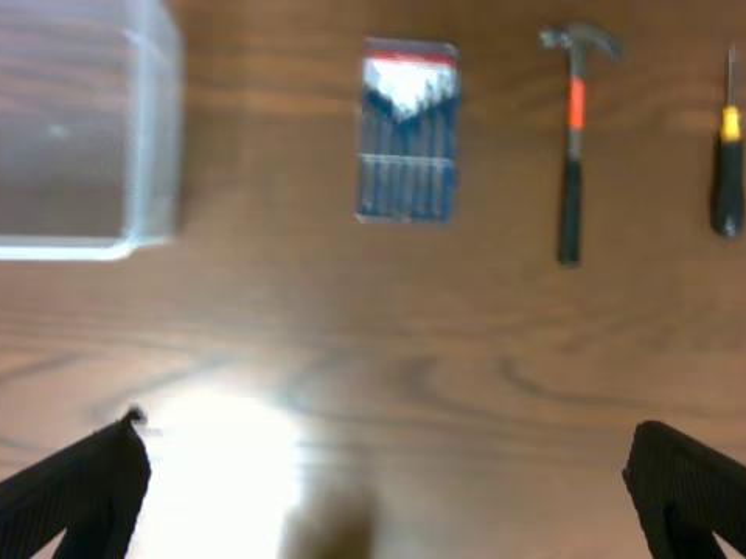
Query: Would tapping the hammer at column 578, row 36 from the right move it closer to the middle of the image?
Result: yes
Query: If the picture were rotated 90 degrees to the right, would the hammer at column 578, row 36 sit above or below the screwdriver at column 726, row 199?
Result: above
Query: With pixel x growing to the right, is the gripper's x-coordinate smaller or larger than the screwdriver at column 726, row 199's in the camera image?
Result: smaller
